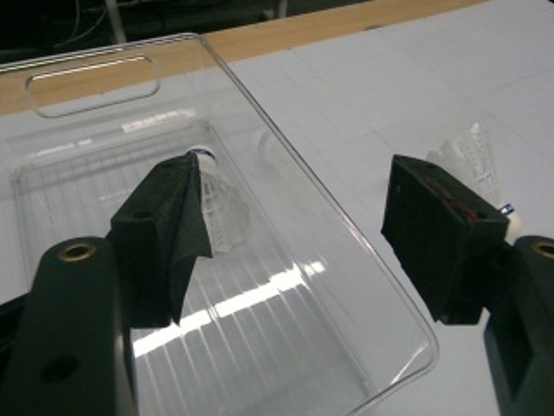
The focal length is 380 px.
**Give me the range from the camera to pixel x=438, y=63.**
about 410 mm

**Going by depth from the camera, is the shuttlecock seen at x=224, y=208 the nearer one relative to the tray seen at x=357, y=260?**
no

**Say the depth of pixel x=274, y=363.**
about 202 mm

**Tell me which of pixel x=229, y=269 and pixel x=497, y=32 is more distant from the lens.**
pixel x=497, y=32

**hey which is further back, pixel x=283, y=274 or pixel x=189, y=103**
pixel x=189, y=103

**Depth to pixel x=248, y=259, please.**
about 241 mm

